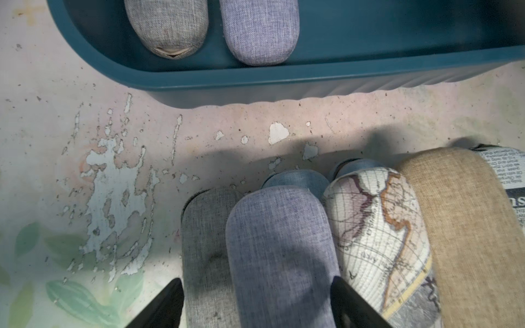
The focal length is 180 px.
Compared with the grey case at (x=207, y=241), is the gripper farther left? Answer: No
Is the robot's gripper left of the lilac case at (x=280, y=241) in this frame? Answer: Yes
